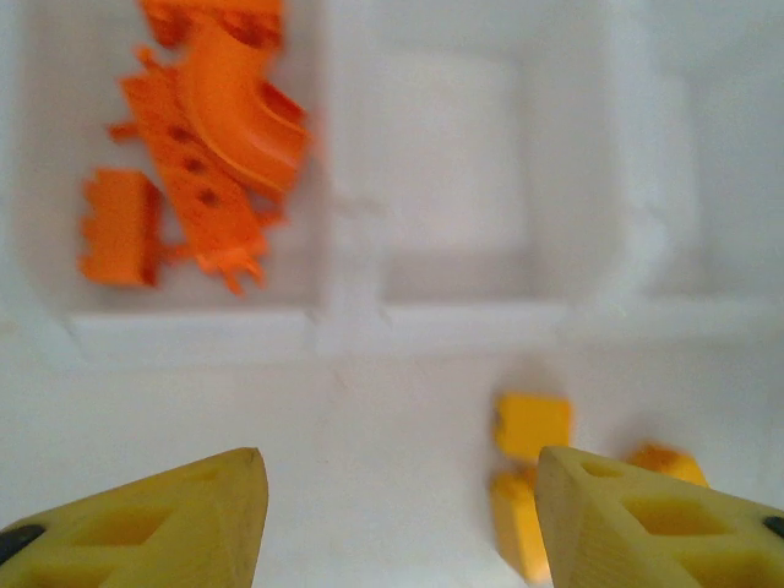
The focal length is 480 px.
Moving from the yellow brick located at x=670, y=462 to the small square orange plastic brick located at x=534, y=423, does the horizontal pixel coordinate increase? Format: JSON
Answer: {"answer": "no"}
If a hook dragged the yellow brick located at x=670, y=462 horizontally until it lined up with the picture's centre, would it move left or right? Format: JSON
Answer: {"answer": "left"}
If the orange lego located at x=120, y=229 tows the small square orange plastic brick located at x=534, y=423 behind it, which way is the pair heading in the image, right or left? Format: JSON
Answer: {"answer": "left"}
